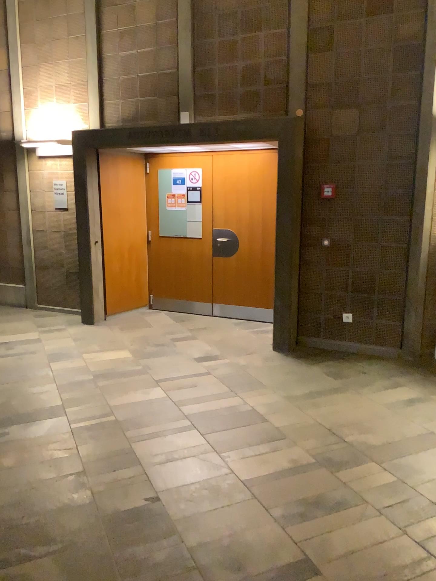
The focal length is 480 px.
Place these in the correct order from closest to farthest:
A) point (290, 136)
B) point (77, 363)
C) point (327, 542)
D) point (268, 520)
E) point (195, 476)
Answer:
point (327, 542) < point (268, 520) < point (195, 476) < point (77, 363) < point (290, 136)

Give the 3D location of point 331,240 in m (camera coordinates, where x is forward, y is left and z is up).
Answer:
(4.78, -1.14, 0.43)

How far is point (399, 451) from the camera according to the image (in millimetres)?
2918

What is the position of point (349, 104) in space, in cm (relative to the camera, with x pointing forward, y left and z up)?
(450, -124, 168)

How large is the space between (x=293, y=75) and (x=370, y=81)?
0.74 meters

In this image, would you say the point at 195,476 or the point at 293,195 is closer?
the point at 195,476

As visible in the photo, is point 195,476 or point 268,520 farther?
point 195,476

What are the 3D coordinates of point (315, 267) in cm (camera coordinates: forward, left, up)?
(488, -100, 17)

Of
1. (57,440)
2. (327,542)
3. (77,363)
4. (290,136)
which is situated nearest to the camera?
(327,542)

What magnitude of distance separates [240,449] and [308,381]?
1283 millimetres

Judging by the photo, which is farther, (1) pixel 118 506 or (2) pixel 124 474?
(2) pixel 124 474

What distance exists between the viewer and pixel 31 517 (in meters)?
2.29

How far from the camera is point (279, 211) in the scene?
4770mm

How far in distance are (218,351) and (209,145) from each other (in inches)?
80.5

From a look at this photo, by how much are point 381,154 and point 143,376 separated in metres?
2.95

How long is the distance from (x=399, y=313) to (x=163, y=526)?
10.7ft

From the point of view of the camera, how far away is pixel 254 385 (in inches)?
154

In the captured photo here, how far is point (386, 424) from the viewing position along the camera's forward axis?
3260 mm

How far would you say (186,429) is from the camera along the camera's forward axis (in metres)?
3.18

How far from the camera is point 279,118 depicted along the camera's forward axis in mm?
4730

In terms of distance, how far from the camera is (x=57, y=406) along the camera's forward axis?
3.48m

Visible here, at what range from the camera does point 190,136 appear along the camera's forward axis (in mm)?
4832

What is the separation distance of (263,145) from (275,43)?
1.00 metres
